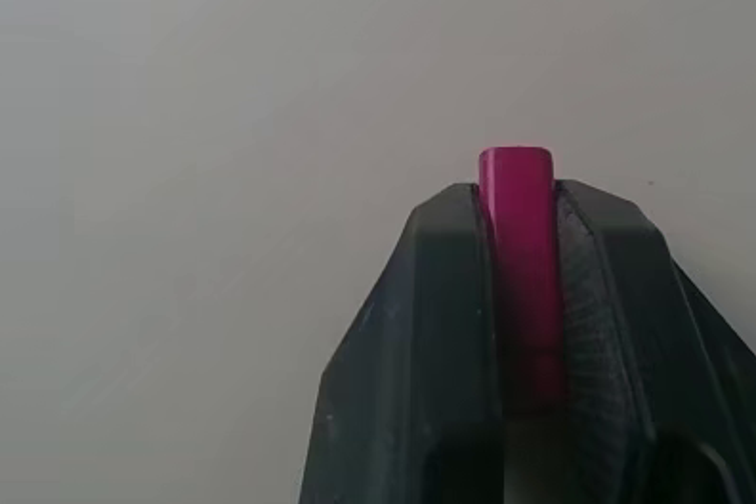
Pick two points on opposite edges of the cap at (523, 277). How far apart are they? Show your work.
Real size ≈ 3.0 cm
Opposite edges: (514, 148), (532, 407)
Size in the image = √((532 - 514)² + (407 - 148)²) = 260 px
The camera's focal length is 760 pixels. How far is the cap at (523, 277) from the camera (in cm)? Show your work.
Depth = focal length · real size / size in the image = 760 · 3.0 / 260 = 8.8 cm
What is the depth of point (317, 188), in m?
0.112
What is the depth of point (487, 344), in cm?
6.5
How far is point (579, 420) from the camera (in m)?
0.074
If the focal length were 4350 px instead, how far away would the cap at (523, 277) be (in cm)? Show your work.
Depth = focal length · real size / size in the image = 4350 · 3.0 / 260 = 50.2 cm
